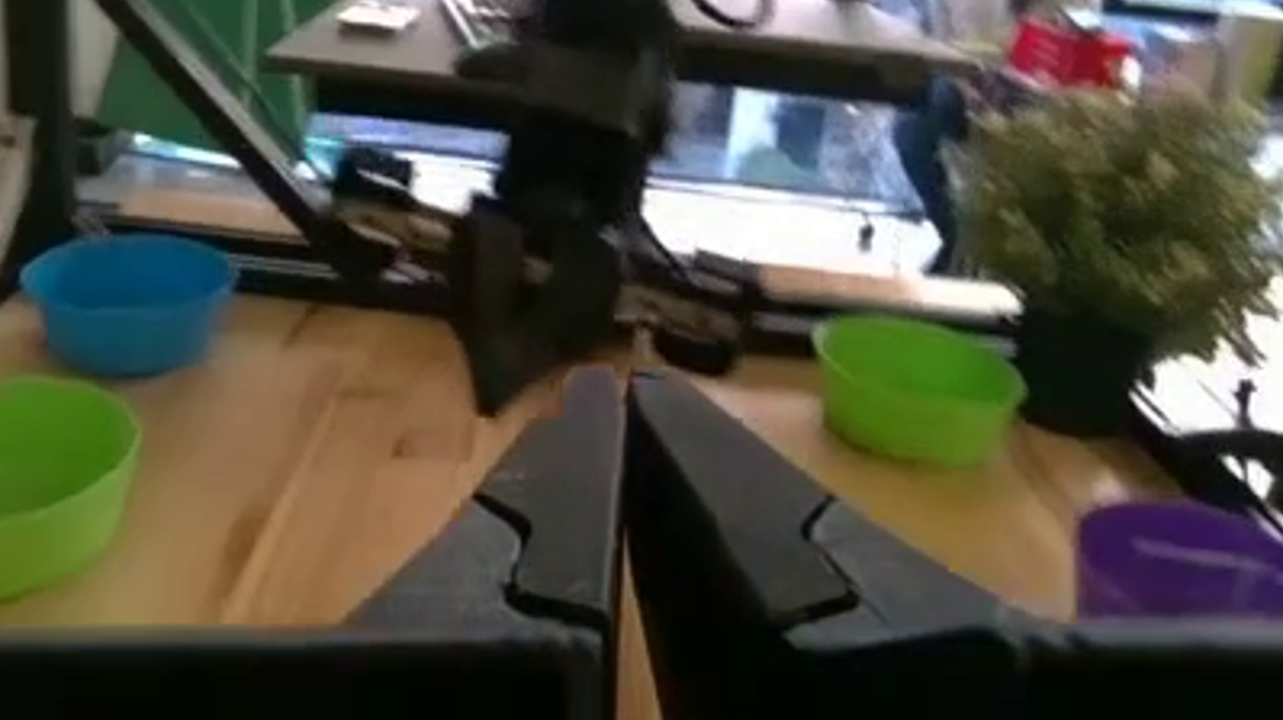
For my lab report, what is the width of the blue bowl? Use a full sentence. The real-world width of the blue bowl is close to 101 mm.
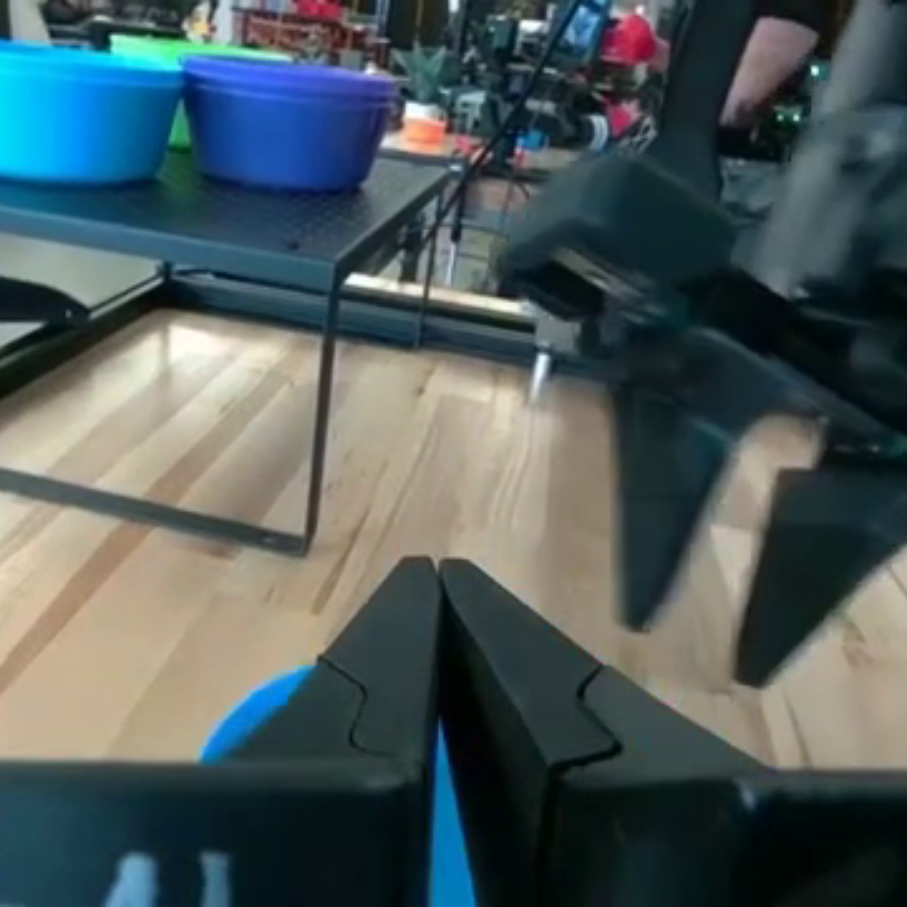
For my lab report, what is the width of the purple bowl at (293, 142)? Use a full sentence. The real-world width of the purple bowl at (293, 142) is close to 44 mm.
